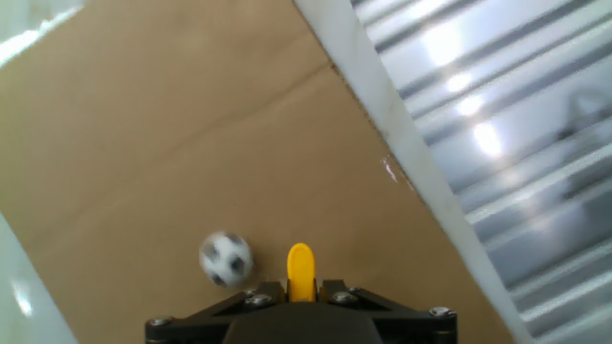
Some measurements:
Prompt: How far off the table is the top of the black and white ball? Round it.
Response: ~4 cm

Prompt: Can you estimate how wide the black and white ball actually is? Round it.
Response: ~4 cm

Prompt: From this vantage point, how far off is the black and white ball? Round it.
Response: ~31 cm

